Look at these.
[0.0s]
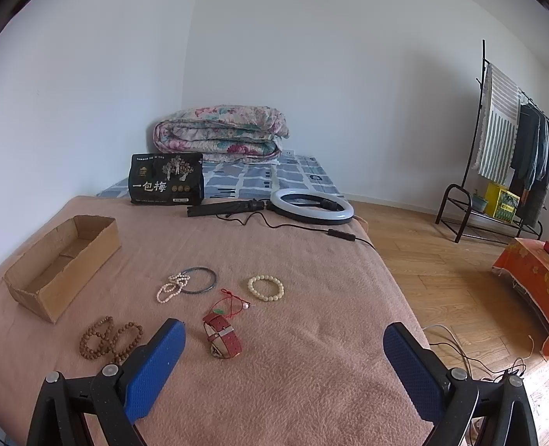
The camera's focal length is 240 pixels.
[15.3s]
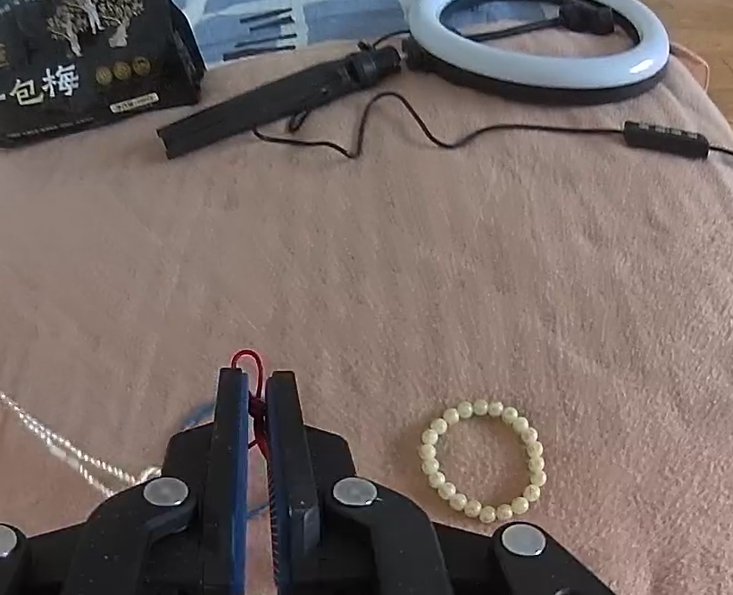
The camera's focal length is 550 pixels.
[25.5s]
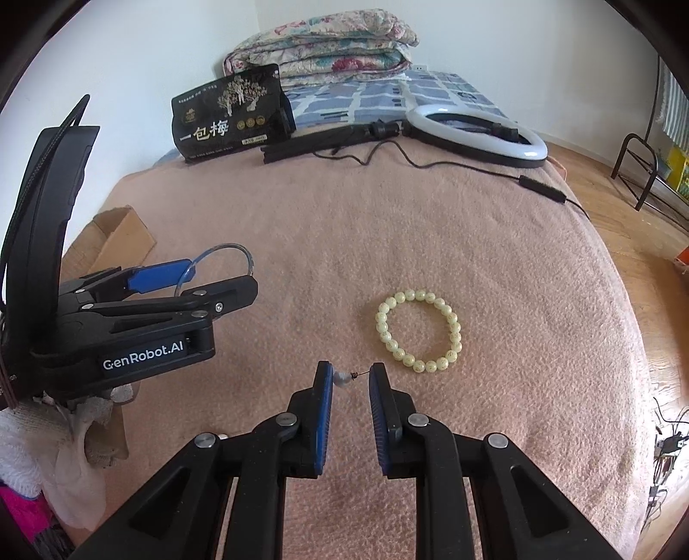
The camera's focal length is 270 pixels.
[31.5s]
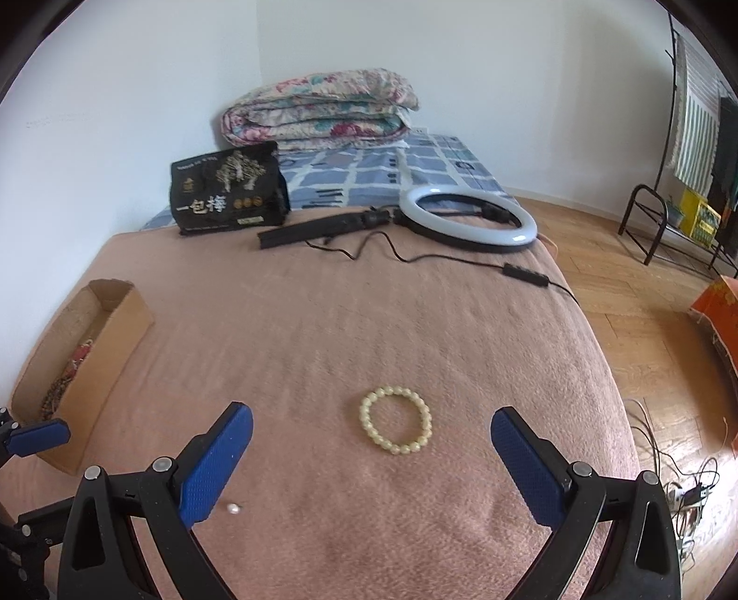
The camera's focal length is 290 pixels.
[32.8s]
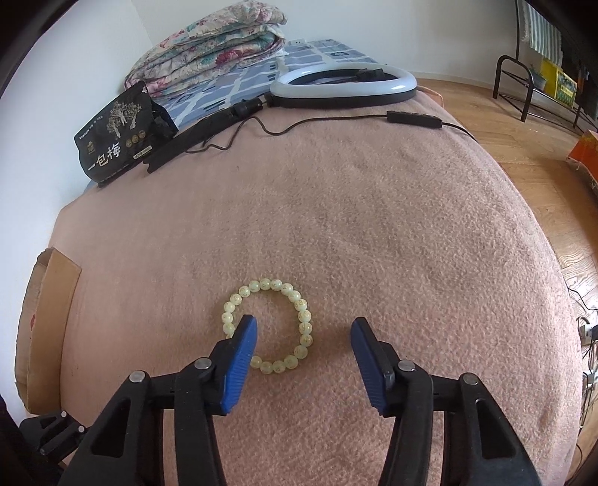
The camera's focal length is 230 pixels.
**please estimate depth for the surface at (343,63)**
About 354 millimetres.

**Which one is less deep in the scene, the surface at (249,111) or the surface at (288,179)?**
The surface at (288,179).

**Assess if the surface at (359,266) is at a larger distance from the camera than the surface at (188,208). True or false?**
False.

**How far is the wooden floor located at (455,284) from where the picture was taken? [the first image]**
About 948 millimetres.

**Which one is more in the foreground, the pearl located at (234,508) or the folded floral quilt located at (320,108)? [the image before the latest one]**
The pearl.

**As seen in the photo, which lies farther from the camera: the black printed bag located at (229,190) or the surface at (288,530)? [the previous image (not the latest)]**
The black printed bag located at (229,190).

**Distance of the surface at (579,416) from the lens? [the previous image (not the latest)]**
About 203 millimetres.

